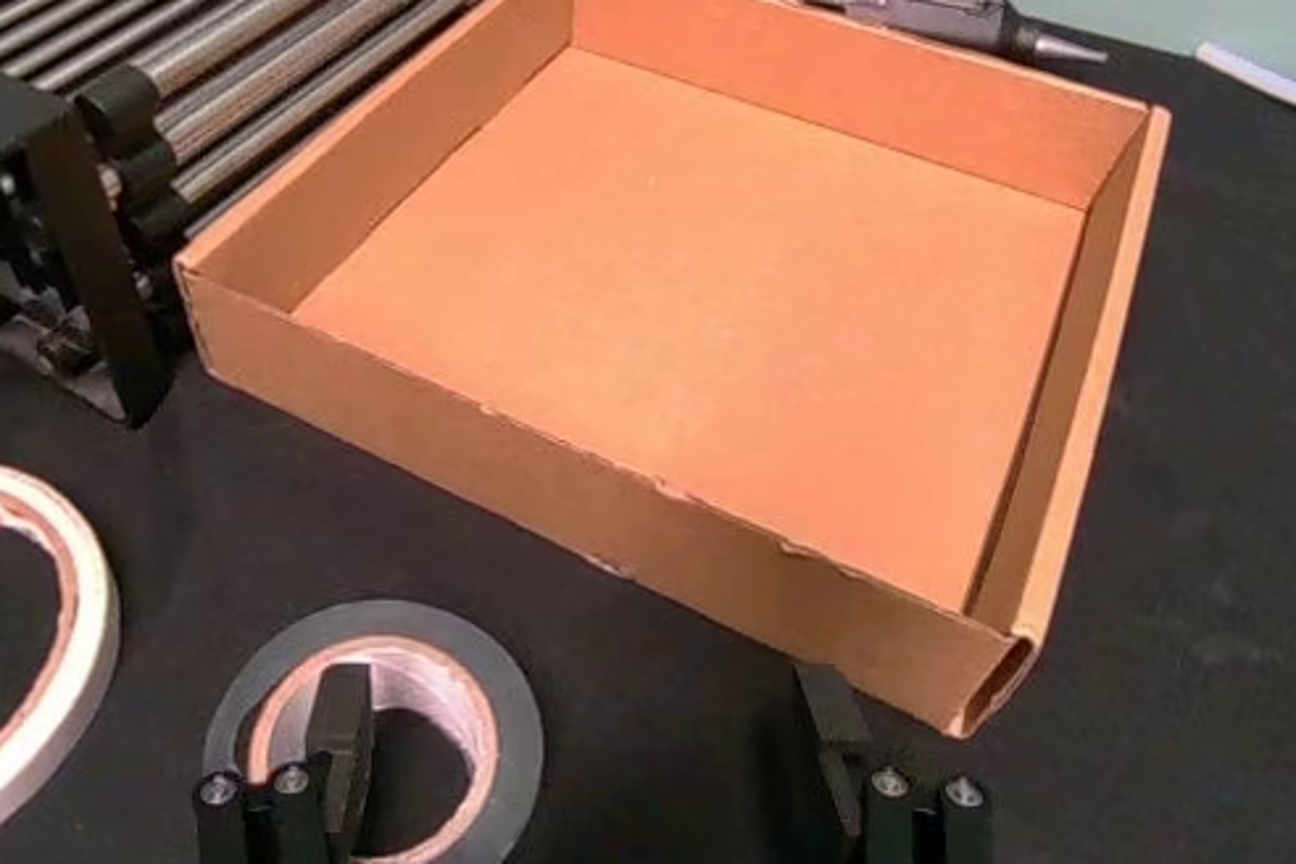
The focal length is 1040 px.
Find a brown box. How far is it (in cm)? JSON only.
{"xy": [736, 288], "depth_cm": 29.8}
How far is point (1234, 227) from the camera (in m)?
0.33
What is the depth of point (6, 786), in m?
0.19
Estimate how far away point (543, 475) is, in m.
0.22
